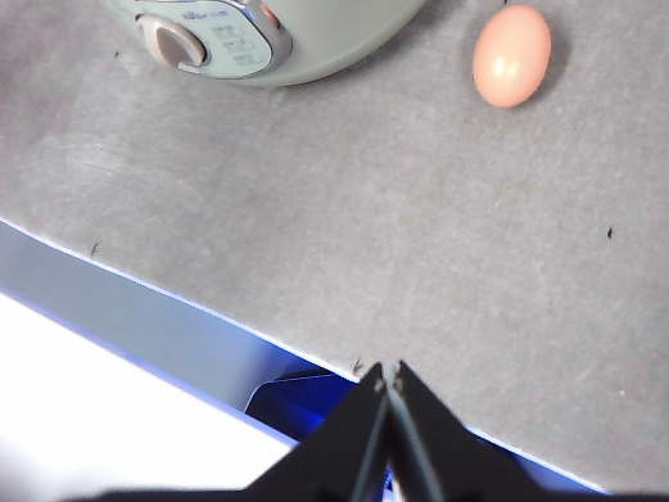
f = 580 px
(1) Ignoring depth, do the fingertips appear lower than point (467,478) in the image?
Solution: no
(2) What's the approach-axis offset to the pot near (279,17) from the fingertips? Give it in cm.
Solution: 22.3
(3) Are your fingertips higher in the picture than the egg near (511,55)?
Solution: no
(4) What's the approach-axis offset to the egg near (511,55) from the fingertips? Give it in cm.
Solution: 22.6
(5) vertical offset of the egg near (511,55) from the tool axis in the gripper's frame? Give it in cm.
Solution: 6.4 up
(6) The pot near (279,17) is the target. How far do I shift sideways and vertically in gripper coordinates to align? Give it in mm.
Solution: 59 to the left, 84 up
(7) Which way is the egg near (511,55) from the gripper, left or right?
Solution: right
